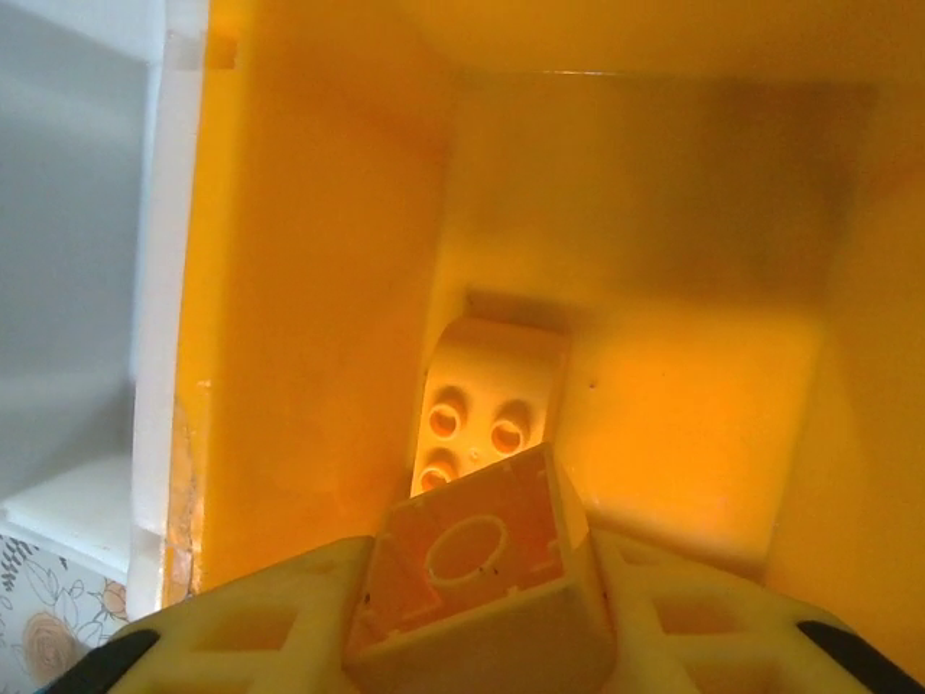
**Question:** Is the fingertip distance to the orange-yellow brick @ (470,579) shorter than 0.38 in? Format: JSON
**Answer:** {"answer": false}

